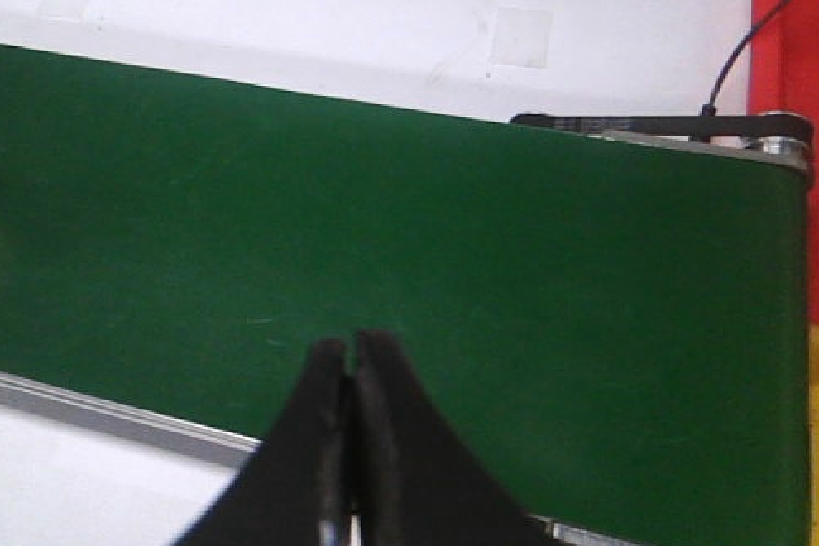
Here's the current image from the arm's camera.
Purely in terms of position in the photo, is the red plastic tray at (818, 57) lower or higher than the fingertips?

higher

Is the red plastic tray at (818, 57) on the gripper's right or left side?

right

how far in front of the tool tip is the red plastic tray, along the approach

31.6 cm

